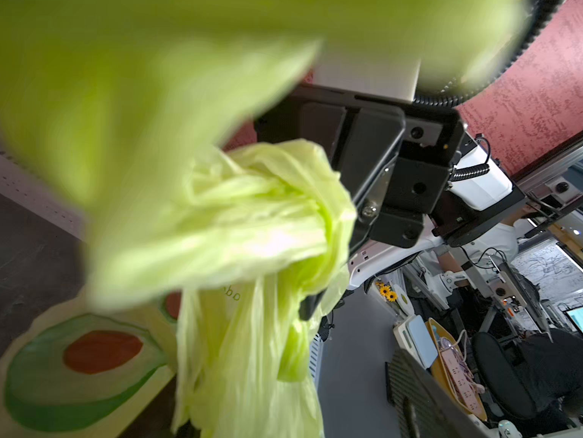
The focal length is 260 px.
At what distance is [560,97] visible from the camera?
559 mm

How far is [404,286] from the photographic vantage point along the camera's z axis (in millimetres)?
1141

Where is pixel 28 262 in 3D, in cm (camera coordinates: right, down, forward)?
(-31.9, 4.9, 32.4)

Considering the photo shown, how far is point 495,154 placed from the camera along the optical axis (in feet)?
2.114

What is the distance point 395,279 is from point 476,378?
63.1 centimetres

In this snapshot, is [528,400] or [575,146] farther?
[528,400]

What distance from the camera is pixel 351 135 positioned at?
0.108 m

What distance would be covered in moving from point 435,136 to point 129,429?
154 mm

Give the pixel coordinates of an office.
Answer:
(530,348)

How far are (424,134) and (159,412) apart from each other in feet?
0.484

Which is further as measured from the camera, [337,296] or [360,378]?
[360,378]

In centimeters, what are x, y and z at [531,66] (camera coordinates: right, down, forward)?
(53.2, -31.7, 54.5)

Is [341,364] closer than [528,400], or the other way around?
[341,364]

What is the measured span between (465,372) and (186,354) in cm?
136.5

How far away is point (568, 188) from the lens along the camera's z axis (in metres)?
0.588

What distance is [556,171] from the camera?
608 mm

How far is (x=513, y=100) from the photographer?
582 mm

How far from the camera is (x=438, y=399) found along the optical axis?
0.068 metres
